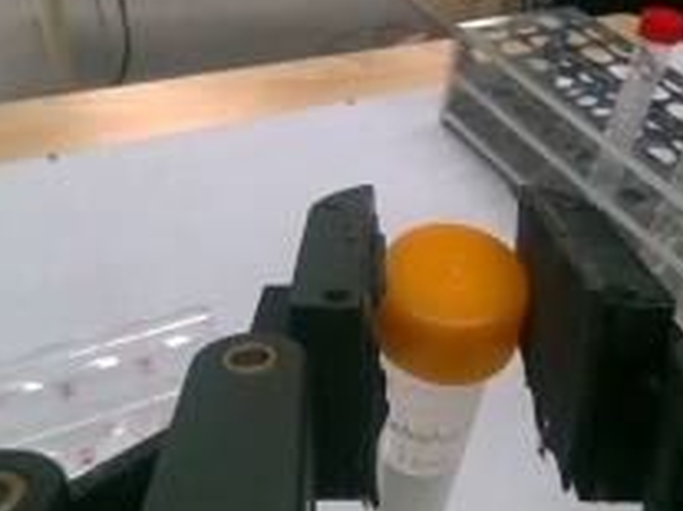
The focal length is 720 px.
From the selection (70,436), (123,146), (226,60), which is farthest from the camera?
(226,60)

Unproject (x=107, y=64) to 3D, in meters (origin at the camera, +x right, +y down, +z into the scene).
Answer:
(-0.588, -0.483, 1.817)

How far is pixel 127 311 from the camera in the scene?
1.124 feet

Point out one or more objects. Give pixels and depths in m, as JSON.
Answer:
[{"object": "orange-capped tube", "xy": [450, 304], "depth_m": 0.093}]

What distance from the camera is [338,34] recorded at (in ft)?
6.93

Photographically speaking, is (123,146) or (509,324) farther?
(123,146)

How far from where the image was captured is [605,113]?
382 millimetres

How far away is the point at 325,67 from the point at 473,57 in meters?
0.16

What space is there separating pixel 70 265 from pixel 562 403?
1.053 feet

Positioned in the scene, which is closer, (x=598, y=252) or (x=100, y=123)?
(x=598, y=252)

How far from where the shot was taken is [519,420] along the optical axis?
316 mm

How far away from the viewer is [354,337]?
0.256ft

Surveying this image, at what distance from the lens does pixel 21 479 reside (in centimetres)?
6.1

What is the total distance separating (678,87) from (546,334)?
383mm

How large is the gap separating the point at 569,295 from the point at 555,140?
350mm

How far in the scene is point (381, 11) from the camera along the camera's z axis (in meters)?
2.23

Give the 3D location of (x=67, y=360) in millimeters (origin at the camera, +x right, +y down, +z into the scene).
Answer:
(-86, 33, 230)

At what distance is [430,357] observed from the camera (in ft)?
0.30
